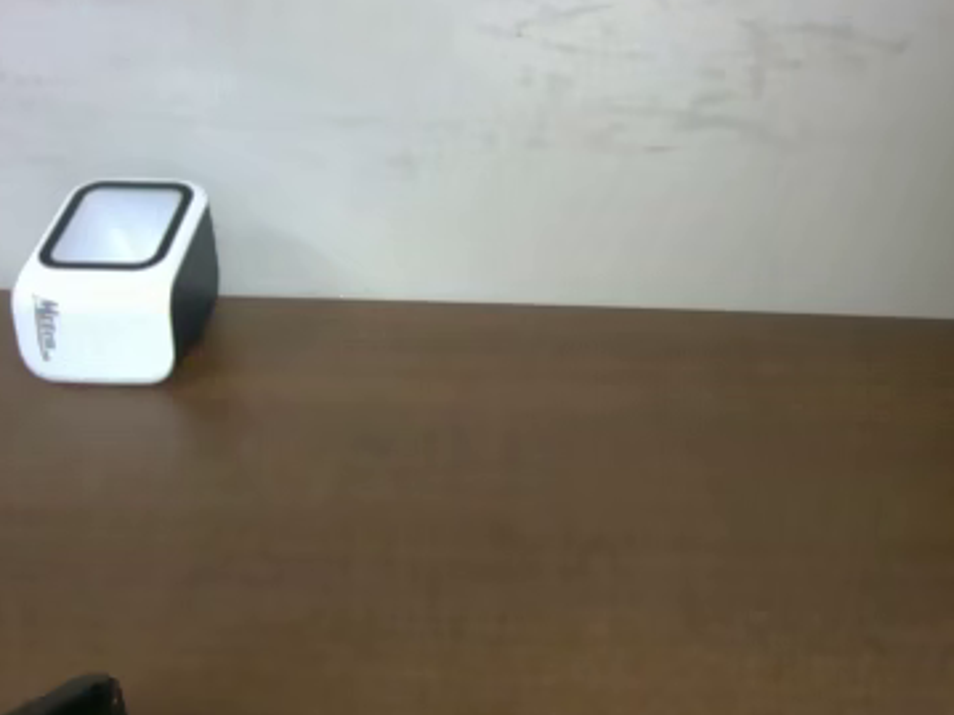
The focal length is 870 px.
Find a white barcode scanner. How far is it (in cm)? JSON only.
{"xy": [115, 291], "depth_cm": 48.4}
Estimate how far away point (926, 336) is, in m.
0.61
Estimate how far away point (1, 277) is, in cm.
62.5
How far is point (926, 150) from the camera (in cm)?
58.2
